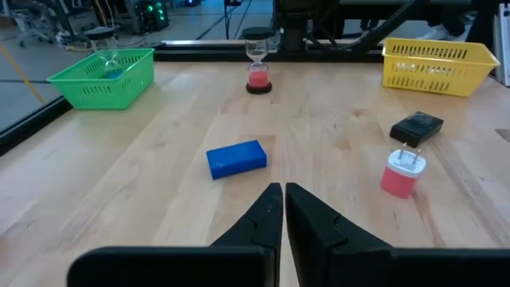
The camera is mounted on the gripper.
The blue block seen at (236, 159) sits 28.0 centimeters from the camera.
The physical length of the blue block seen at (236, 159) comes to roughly 6.1 centimeters.
